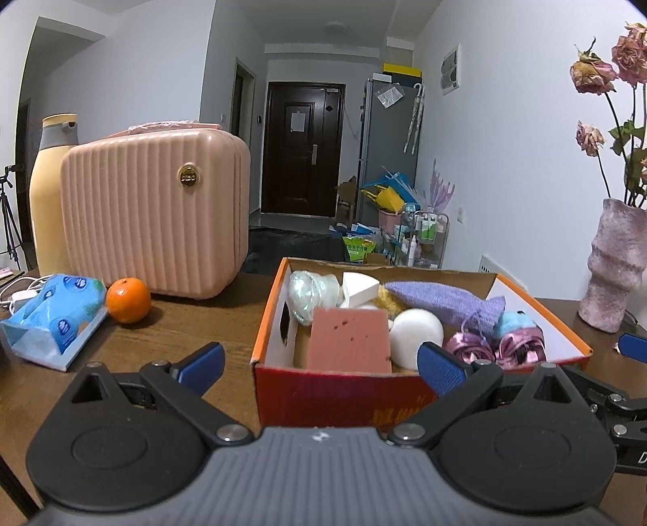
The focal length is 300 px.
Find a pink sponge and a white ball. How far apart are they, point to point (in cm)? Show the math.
Pink sponge: at (349, 340), depth ~ 25.5 cm
White ball: at (416, 325), depth ~ 29.1 cm
Offset across the image ~ 7.2 cm
Depth offset = 29.1 - 25.5 = 3.6 cm
Distance = sqrt(offset across the image**2 + depth offset**2) = sqrt(7.2**2 + 3.6**2) = 8.0 cm
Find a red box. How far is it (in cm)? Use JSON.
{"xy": [295, 397], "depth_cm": 20.1}
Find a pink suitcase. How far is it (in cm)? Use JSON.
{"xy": [156, 200], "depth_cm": 33.9}
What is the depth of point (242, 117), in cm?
354.9
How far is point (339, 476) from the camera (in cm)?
4.6
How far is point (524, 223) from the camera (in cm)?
101.8
